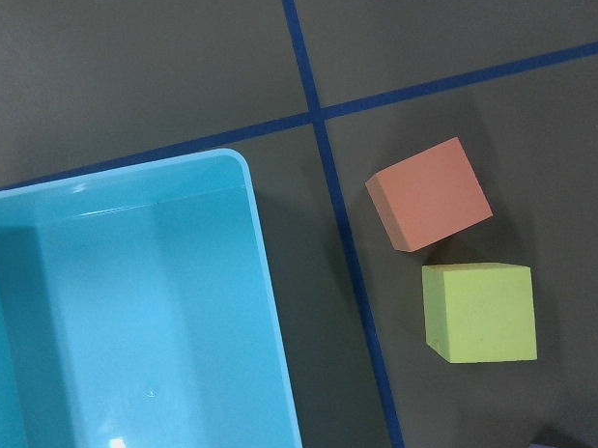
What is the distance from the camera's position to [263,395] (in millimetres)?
370

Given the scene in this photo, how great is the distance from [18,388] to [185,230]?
0.193 meters

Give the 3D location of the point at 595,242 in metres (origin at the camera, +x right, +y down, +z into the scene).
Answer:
(0.245, 0.016, 0.369)

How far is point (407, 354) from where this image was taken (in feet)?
1.214

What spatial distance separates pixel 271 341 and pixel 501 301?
179mm

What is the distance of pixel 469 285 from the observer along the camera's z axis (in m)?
0.314

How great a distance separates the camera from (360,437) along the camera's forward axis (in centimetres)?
36.9

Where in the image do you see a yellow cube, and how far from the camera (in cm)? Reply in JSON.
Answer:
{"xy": [479, 312], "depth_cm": 31.2}

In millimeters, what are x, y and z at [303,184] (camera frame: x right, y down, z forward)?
(4, -33, 374)

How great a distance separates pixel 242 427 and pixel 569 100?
0.382 m

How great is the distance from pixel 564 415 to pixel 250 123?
35.5 cm

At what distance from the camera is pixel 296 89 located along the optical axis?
37.5 cm

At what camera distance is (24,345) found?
37.2cm

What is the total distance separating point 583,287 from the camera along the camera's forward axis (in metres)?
0.369

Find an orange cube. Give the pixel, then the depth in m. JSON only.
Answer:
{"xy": [428, 194], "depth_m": 0.315}

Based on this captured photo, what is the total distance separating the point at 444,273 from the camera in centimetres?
31.6
